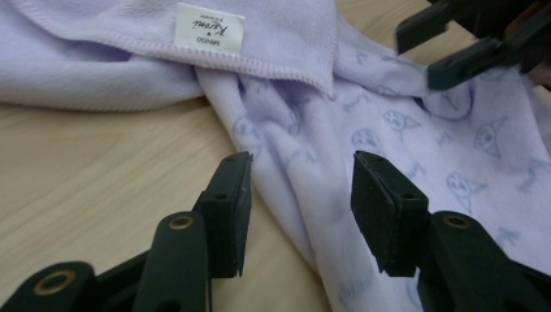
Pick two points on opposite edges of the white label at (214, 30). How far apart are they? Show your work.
Actual size ~ 3.4 cm
Endpoints: (175, 23), (241, 36)
Apparent size = sqrt((241 - 175)**2 + (36 - 23)**2) = 67 px
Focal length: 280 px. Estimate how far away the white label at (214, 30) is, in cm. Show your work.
Distance = focal length * actual size / apparent size = 280 * 3.4 / 67 = 14.2 cm
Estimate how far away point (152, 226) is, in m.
0.114
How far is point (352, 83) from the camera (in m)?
0.198
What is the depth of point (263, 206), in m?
0.132
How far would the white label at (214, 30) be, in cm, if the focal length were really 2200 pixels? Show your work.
Distance = focal length * actual size / apparent size = 2200 * 3.4 / 67 = 111.6 cm
